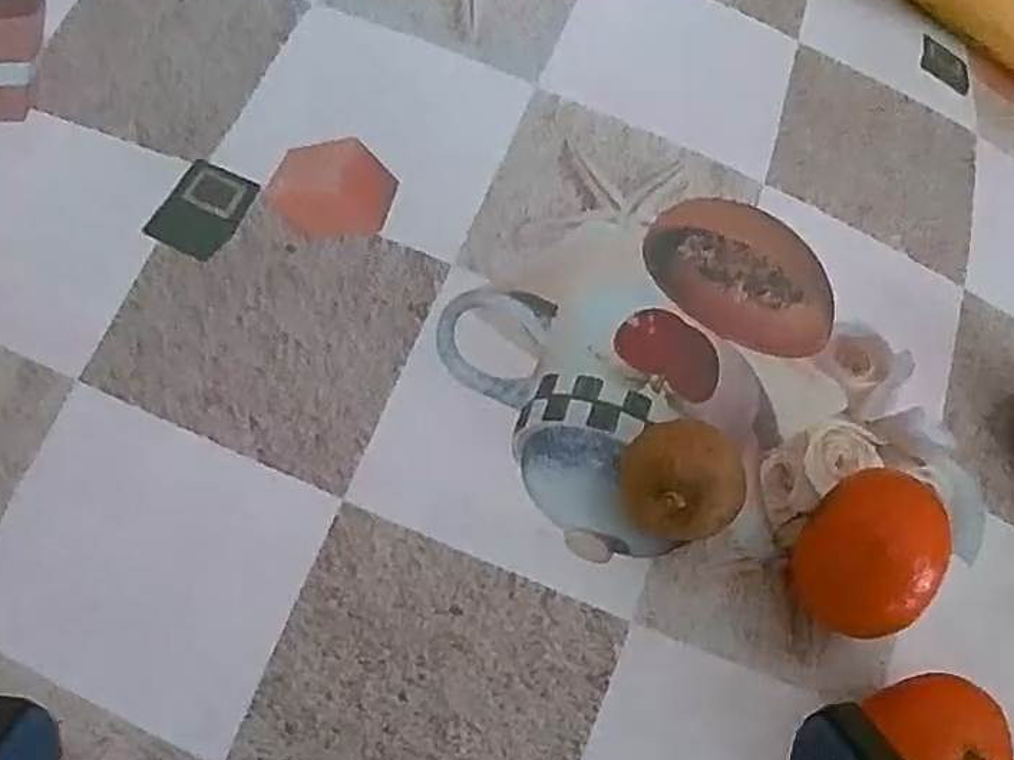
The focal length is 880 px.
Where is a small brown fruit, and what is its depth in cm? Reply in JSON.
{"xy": [677, 475], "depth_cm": 17.0}
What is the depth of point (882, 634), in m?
0.167
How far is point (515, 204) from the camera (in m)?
0.211
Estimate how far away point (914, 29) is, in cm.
24.5
